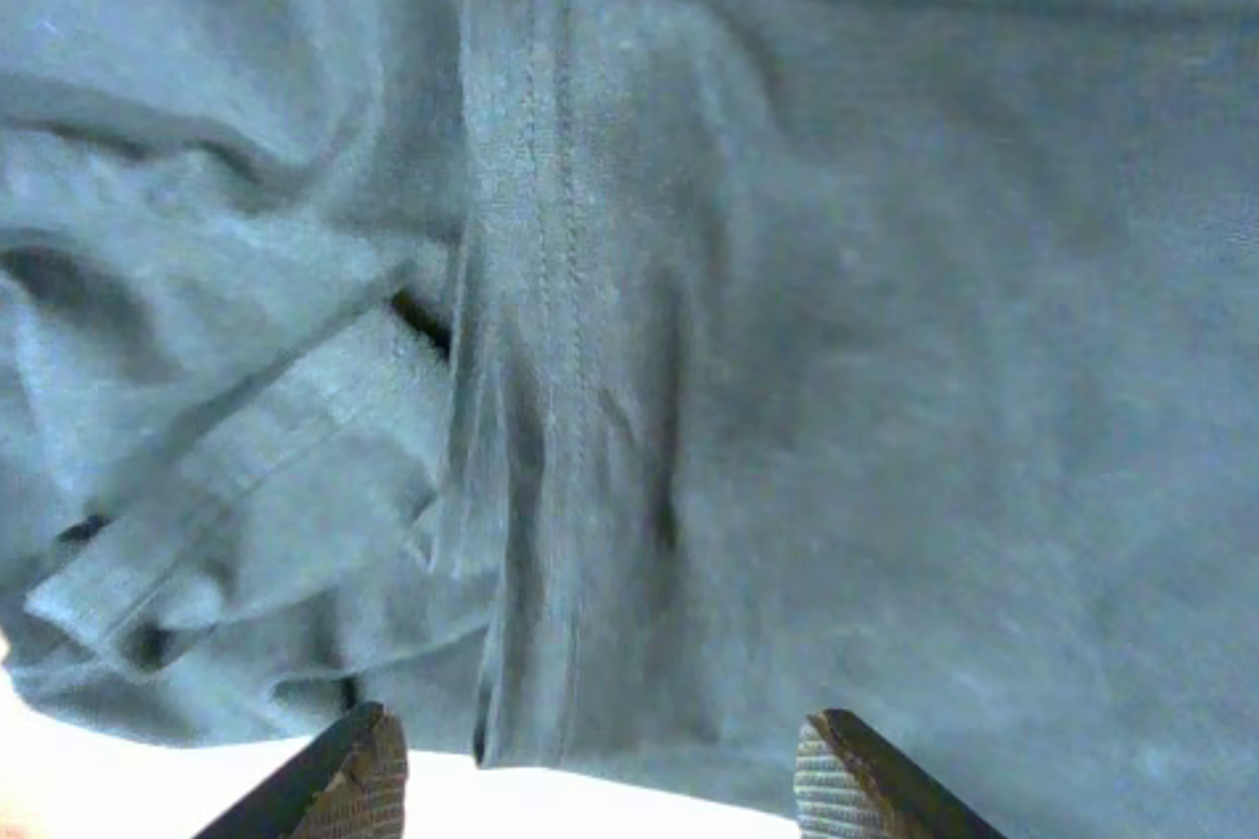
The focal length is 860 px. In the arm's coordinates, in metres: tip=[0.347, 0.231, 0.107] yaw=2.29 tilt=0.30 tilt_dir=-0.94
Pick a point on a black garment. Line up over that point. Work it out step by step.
Black garment: pixel (919, 268)
Where the gripper would land: (743, 413)
Gap right in the picture ≈ 0.033 m
Gap up in the picture ≈ 0.033 m
Picture right, in the arm's axes = (cos(yaw), sin(yaw)) = (cos(2.29), sin(2.29)) = (-0.659, 0.752)
Picture up, in the arm's axes = (-sin(yaw), cos(yaw)) = (-0.752, -0.659)
Move = gap right × picture right + gap up × picture up = 0.033 × (-0.659, 0.752) + 0.033 × (-0.752, -0.659) = (-0.047, 0.003) m
Target = tip + move = (0.347, 0.231) + (-0.047, 0.003) = (0.300, 0.234) m
Distance to move = √((-0.047)² + 0.003²) = 0.047 m
Lined up before moving (within 0.02 m)? 0.047 ≥ 0.02, so no
